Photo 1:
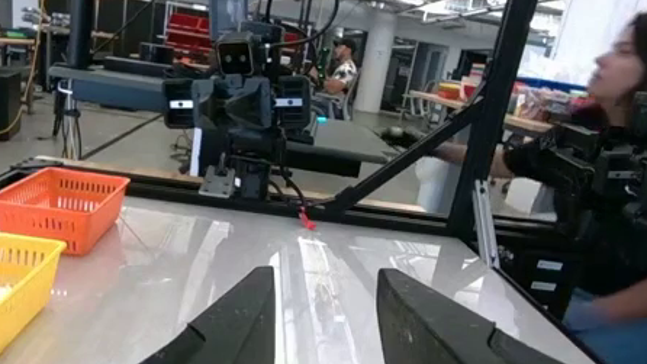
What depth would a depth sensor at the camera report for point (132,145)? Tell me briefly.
Maybe 360 centimetres.

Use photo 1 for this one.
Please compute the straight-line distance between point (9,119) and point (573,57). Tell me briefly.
Around 430 centimetres, point to point.

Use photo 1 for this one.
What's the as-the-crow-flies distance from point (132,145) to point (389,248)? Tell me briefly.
approx 333 centimetres

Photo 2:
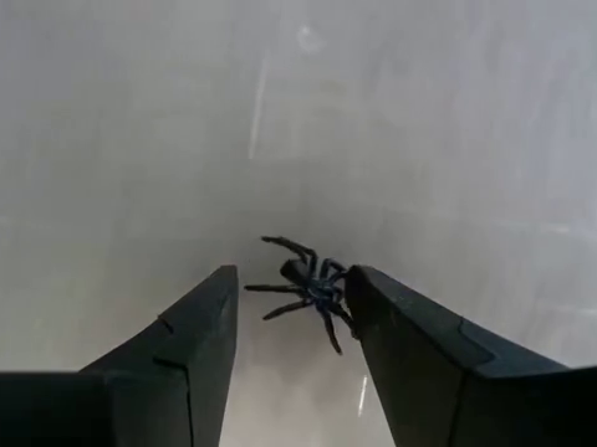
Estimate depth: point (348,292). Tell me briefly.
Around 11 centimetres.

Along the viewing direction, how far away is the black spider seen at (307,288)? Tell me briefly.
Looks like 11 centimetres.

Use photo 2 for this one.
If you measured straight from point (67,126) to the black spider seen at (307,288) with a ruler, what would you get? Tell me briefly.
Roughly 8 centimetres.

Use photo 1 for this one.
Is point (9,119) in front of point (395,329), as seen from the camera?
Nope

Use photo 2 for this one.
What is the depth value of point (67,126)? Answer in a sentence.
The camera is 11 centimetres from point (67,126).

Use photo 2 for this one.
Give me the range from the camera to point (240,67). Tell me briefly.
Close to 11 centimetres.

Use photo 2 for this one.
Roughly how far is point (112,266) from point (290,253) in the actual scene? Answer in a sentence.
My estimate is 5 centimetres.

